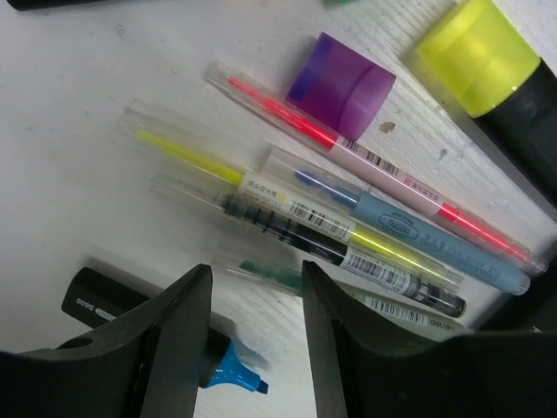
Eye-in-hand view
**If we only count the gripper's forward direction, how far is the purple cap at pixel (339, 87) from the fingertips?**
Approx. 3.5 centimeters

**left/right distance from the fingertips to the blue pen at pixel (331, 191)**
Right: 3.0 centimeters

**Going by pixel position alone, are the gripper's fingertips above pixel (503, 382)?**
Yep

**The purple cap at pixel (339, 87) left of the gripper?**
Nope

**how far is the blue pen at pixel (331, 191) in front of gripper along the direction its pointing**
Approx. 2.2 centimeters

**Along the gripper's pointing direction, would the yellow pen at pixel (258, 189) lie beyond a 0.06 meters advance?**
Nope

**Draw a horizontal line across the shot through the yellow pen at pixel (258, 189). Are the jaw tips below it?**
Yep

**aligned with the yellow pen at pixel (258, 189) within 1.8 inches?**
Yep

